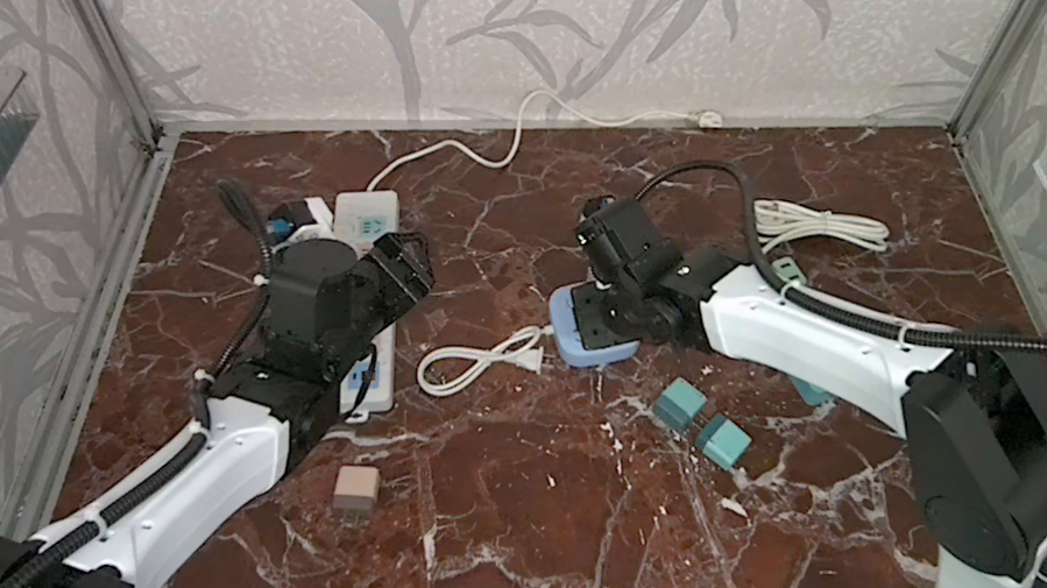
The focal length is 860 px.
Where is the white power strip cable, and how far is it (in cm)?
(707, 120), 125.9 cm
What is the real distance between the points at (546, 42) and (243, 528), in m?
0.708
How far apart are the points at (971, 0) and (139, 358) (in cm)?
114.6
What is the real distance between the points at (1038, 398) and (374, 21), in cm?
89.4
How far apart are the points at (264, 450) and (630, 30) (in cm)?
78.5
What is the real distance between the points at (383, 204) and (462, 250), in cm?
12.4
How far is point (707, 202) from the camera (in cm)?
116.8
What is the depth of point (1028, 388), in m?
0.512
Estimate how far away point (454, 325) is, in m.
1.039
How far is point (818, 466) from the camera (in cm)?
93.0
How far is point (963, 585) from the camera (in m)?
0.575
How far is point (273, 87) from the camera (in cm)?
123.7
